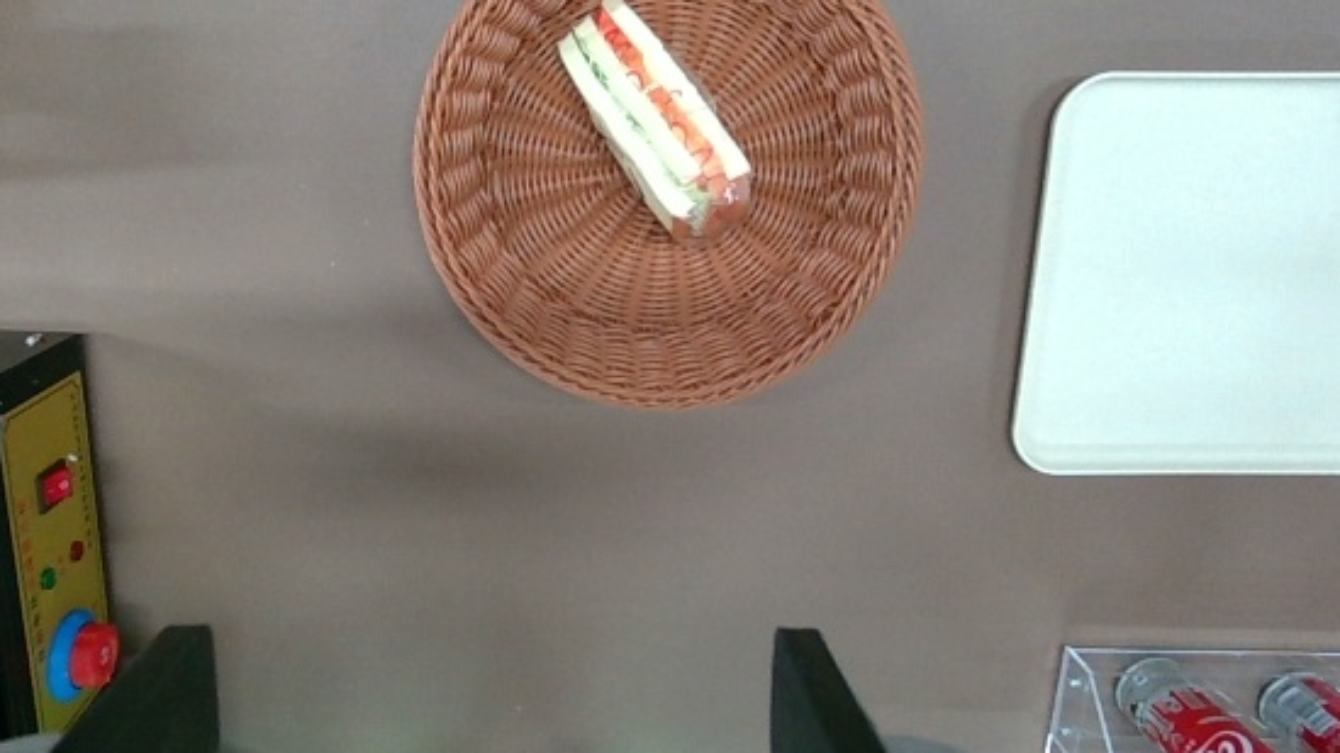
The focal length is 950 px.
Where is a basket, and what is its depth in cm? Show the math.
Pixel: (517, 230)
Opposite edges: (412, 152), (922, 152)
Apparent size = 922 - 412 = 510 px
True size ≈ 29.3 cm
Distance from the camera = focal length × true size / apparent size = 950 × 29.3 / 510 = 54.6 cm
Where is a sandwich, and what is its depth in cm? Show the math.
Pixel: (654, 115)
Opposite edges: (610, 147), (696, 87)
Apparent size = √((696 - 610)² + (147 - 87)²) = 105 px
True size ≈ 5.5 cm
Distance from the camera = focal length × true size / apparent size = 950 × 5.5 / 105 = 49.8 cm
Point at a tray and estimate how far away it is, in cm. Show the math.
Pixel: (1187, 279)
Opposite edges: (1177, 74), (1177, 473)
Apparent size = 473 - 74 = 399 px
True size ≈ 26.9 cm
Distance from the camera = focal length × true size / apparent size = 950 × 26.9 / 399 = 64.0 cm
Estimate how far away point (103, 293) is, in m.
0.626
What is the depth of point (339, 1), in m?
0.578
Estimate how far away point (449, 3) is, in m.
0.578
